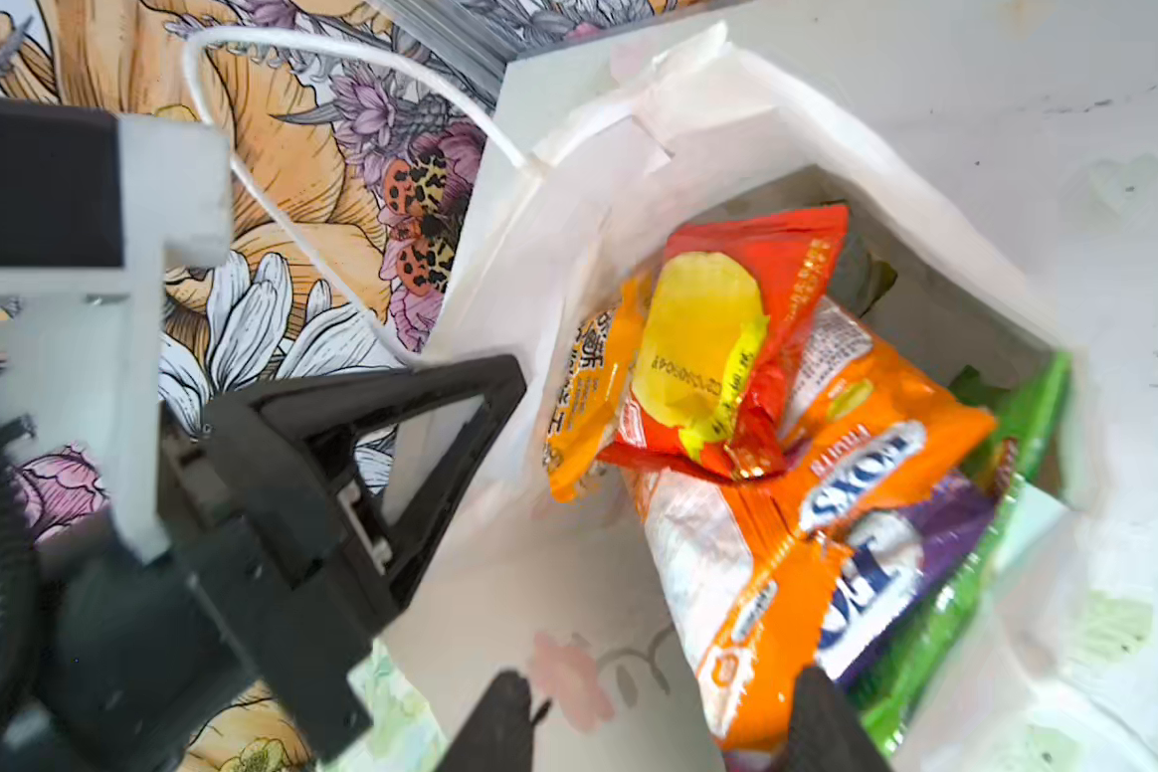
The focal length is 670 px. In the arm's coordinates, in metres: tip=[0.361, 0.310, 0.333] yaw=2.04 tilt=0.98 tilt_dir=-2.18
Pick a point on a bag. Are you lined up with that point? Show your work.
Bag: pixel (711, 141)
Spot straight below the gripper: (899, 648)
Error right in the image ≈ -0.033 m
Error up in the image ≈ 0.148 m
Image right, in the arm's axes = (cos(yaw), sin(yaw)) = (cos(2.04), sin(2.04)) = (-0.452, 0.892)
Image up, in the arm's axes = (-sin(yaw), cos(yaw)) = (-0.892, -0.452)
Move = error right × image right + error up × image up = -0.033 × (-0.452, 0.892) + 0.148 × (-0.892, -0.452) = (-0.117, -0.096) m
Goal = tip + move = (0.361, 0.310) + (-0.117, -0.096) = (0.244, 0.214) m
Distance to move = √((-0.117)² + (-0.096)²) = 0.151 m
Lined up (within 0.02 m)? 0.151 ≥ 0.02, so no
